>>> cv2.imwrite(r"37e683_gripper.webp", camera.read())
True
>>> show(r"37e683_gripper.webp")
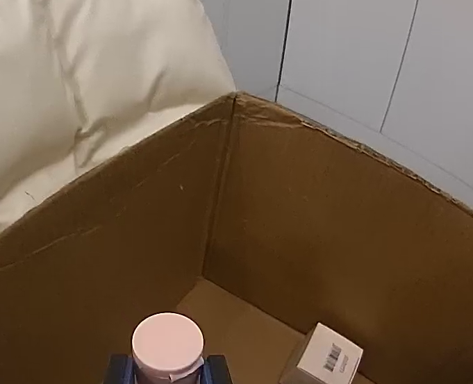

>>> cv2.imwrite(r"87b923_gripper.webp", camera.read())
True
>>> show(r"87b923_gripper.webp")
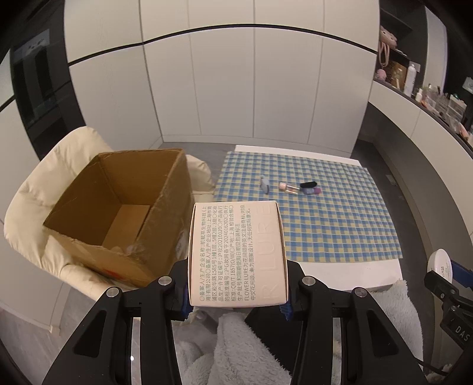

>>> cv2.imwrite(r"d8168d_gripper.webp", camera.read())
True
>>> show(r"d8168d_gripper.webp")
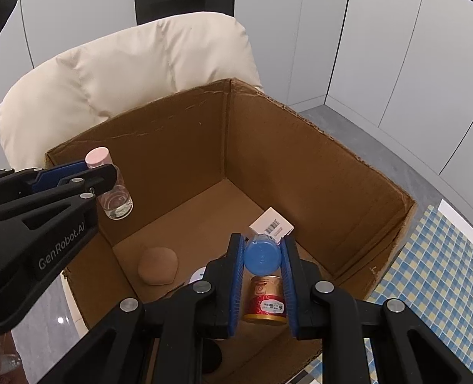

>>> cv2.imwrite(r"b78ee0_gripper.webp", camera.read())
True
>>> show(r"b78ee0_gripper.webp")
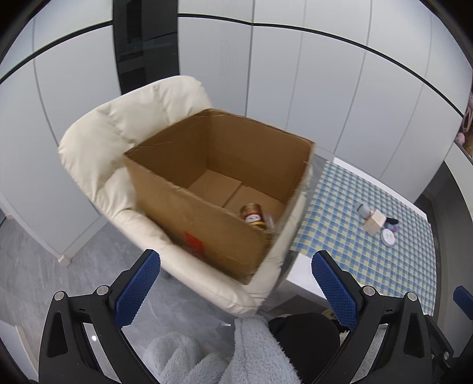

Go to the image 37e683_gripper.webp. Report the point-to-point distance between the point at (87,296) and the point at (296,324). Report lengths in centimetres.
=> 22.0cm
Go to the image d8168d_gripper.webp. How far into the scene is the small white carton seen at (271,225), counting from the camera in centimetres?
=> 35.8cm
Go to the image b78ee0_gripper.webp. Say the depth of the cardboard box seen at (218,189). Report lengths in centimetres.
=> 54.0cm
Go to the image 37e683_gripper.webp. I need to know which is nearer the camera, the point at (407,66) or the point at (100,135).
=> The point at (100,135)
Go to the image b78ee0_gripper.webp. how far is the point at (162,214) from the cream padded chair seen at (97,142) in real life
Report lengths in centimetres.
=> 23.7cm
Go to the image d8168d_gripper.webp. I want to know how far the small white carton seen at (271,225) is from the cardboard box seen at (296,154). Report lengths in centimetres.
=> 12.1cm
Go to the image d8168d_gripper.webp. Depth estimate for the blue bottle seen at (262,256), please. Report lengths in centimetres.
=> 11.2cm
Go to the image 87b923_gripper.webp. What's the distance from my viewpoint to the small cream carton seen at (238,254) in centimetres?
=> 7.7cm
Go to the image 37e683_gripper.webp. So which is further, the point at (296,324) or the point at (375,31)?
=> The point at (375,31)
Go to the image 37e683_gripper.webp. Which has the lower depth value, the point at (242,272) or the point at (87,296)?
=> The point at (87,296)
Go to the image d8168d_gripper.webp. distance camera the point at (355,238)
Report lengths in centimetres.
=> 27.7cm
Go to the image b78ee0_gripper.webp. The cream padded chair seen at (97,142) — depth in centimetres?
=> 31.2cm
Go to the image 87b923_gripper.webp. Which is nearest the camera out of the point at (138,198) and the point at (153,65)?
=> The point at (138,198)
